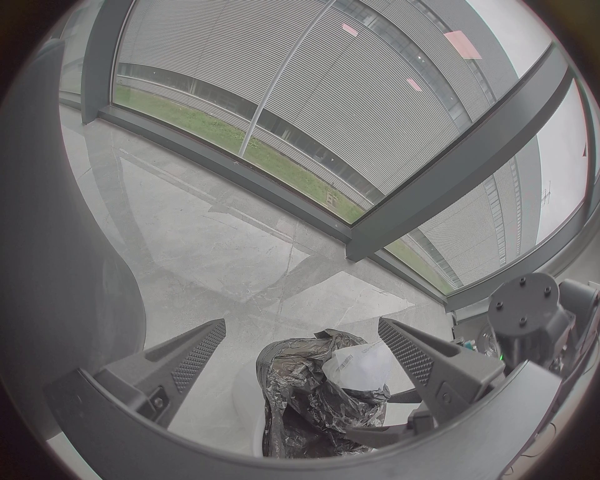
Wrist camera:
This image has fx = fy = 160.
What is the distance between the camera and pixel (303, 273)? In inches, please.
It's about 21.5 inches away.
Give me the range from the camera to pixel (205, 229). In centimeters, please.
Its depth is about 42.4 centimeters.
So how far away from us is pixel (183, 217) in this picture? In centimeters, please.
Depth: 40.1 centimeters.
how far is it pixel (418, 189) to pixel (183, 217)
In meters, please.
That's roughly 0.777 meters.
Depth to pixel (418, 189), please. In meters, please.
0.495 meters, roughly.
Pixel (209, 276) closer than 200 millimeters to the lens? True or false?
False
